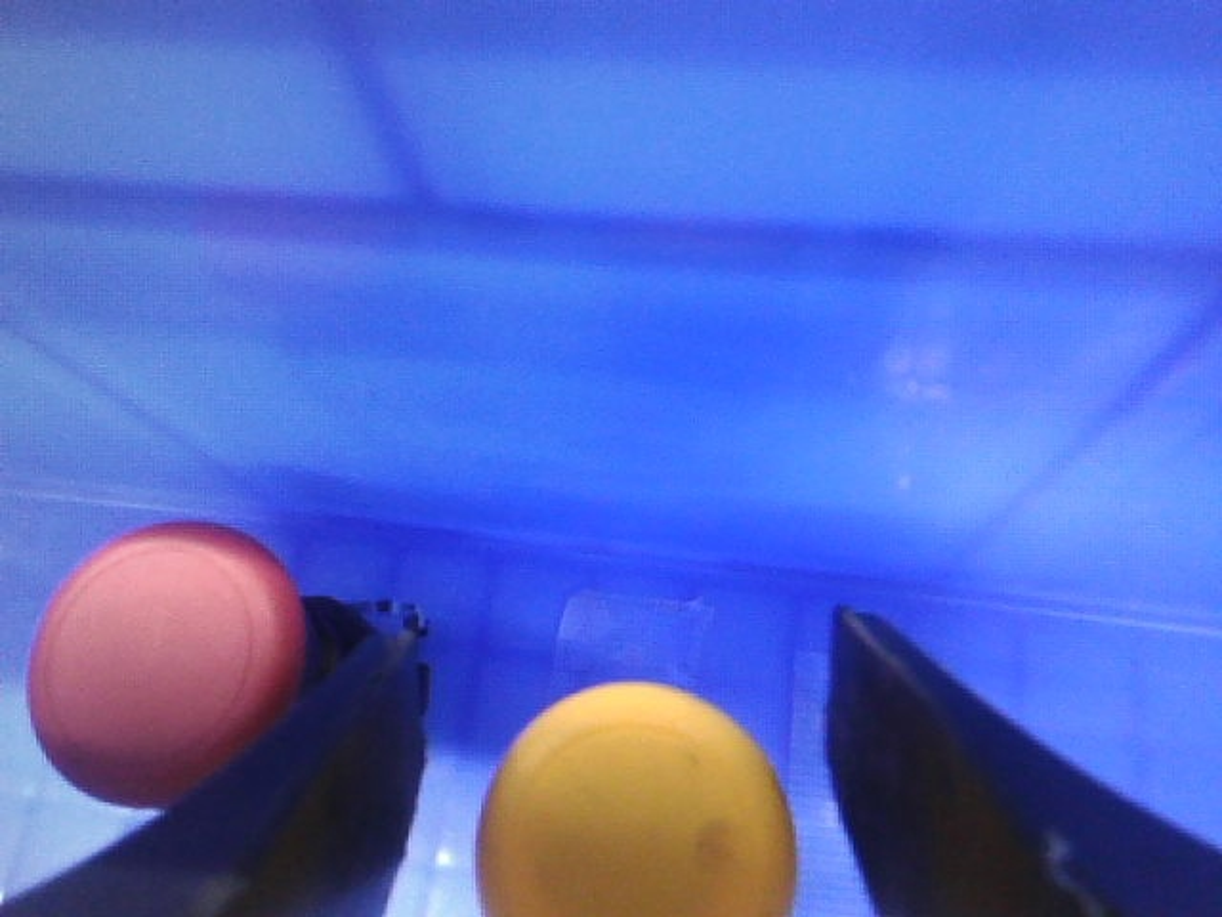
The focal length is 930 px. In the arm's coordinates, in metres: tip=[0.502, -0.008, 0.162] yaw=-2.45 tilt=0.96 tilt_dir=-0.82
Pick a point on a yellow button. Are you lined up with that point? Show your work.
Yellow button: at (634, 803)
Where the gripper would land if it went straight down: (623, 692)
Gap right in the picture ≈ 0.001 m
Gap up in the picture ≈ -0.013 m
Picture right, in the arm's axes = (cos(yaw), sin(yaw)) = (cos(-2.45), sin(-2.45)) = (-0.770, -0.638)
Picture up, in the arm's axes = (-sin(yaw), cos(yaw)) = (0.638, -0.770)
Move = gap right * picture right + gap up * picture up = 0.001 * (-0.770, -0.638) + (-0.013) * (0.638, -0.770) = (-0.009, 0.009) m
Goal = tip + move = (0.502, -0.008) + (-0.009, 0.009) = (0.493, 0.001) m
Distance to move = sqrt((-0.009)^2 + 0.009^2) = 0.013 m
Lined up (within 0.02 m)? 0.013 < 0.02, so yes
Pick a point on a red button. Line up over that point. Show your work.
Red button: at (167, 660)
Where the gripper would land if it went straight down: (623, 692)
Gap right in the picture ≈ -0.060 m
Gap up in the picture ≈ 0.007 m
Picture right, in the arm's axes = (cos(yaw), sin(yaw)) = (cos(-2.45), sin(-2.45)) = (-0.770, -0.638)
Picture up, in the arm's axes = (-sin(yaw), cos(yaw)) = (0.638, -0.770)
Move = gap right * picture right + gap up * picture up = -0.060 * (-0.770, -0.638) + 0.007 * (0.638, -0.770) = (0.051, 0.033) m
Goal = tip + move = (0.502, -0.008) + (0.051, 0.033) = (0.553, 0.025) m
Distance to move = sqrt(0.051^2 + 0.033^2) = 0.061 m
Lined up already (within 0.02 m)? 0.061 >= 0.02, so no
